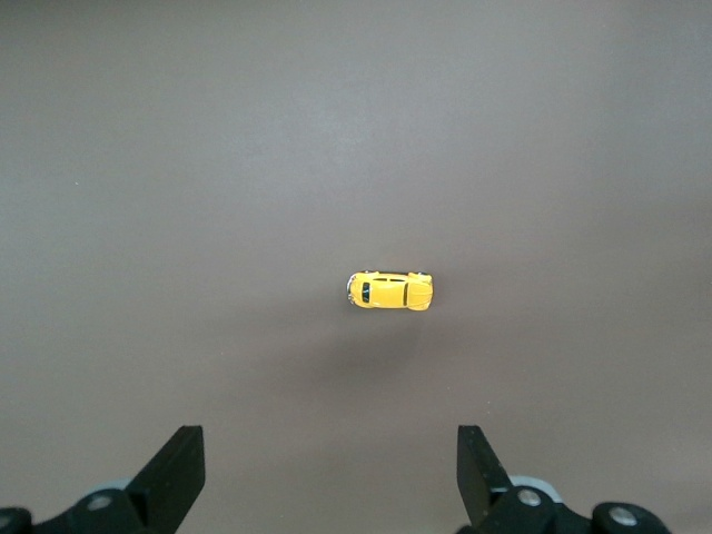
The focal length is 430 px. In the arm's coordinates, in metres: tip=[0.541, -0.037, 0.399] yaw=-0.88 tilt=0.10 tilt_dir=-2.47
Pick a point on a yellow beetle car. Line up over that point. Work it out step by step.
Yellow beetle car: at (369, 288)
Going straight down, the gripper lands at: (352, 259)
Offset right in the picture ≈ 0.023 m
Offset up in the picture ≈ -0.032 m
Picture right, in the arm's axes = (cos(yaw), sin(yaw)) = (cos(-0.88), sin(-0.88)) = (0.637, -0.771)
Picture up, in the arm's axes = (-sin(yaw), cos(yaw)) = (0.771, 0.637)
Move = offset right × picture right + offset up × picture up = 0.023 × (0.637, -0.771) + (-0.032) × (0.771, 0.637) = (-0.010, -0.038) m
New position = tip + move = (0.541, -0.037) + (-0.010, -0.038) = (0.531, -0.075) m
Length of the move = √((-0.010)² + (-0.038)²) = 0.039 m
Lined up already (within 0.02 m)? 0.039 ≥ 0.02, so no
